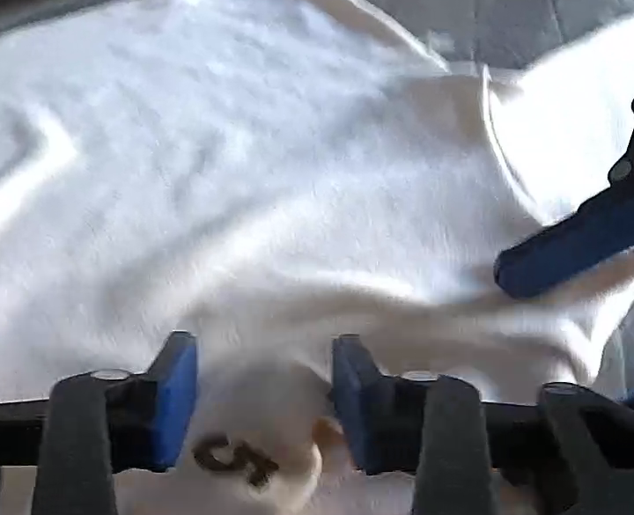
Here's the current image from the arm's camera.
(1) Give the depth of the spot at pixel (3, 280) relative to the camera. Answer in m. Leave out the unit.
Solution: 0.201
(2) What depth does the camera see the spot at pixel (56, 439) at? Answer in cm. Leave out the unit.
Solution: 8.3
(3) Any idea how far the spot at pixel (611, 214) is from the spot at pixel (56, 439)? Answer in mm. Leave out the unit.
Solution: 146
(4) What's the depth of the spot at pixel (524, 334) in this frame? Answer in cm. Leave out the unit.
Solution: 17.6
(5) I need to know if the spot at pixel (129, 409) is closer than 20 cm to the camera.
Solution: Yes.
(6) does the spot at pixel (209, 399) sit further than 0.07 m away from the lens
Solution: Yes.
